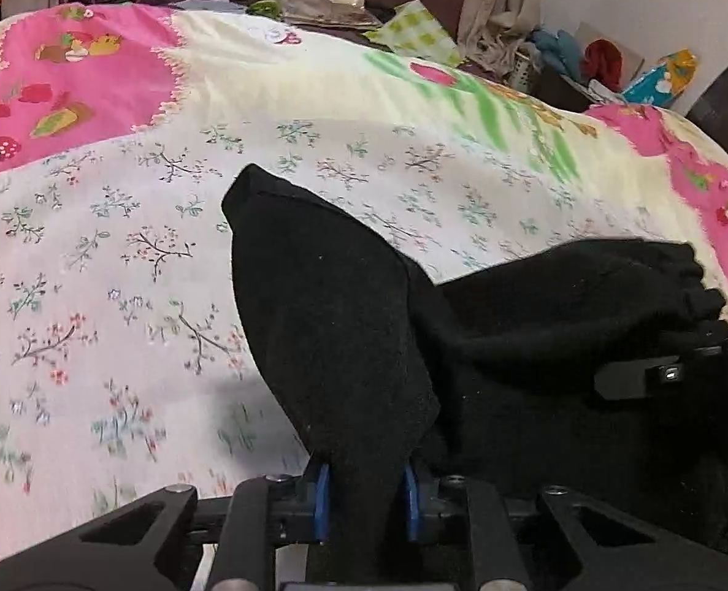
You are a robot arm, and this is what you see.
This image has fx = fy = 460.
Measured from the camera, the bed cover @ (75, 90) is 44 centimeters away.
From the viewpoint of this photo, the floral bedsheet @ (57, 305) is 27 centimeters away.
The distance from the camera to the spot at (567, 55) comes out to 158 centimeters.
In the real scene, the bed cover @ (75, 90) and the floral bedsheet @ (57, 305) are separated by 35 centimeters, point to point.
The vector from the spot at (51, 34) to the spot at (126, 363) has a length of 62 centimeters.
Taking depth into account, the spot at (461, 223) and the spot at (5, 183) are 48 centimeters apart.
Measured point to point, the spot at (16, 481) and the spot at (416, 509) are 23 centimeters apart.
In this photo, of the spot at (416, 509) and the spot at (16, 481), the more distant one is the spot at (16, 481).
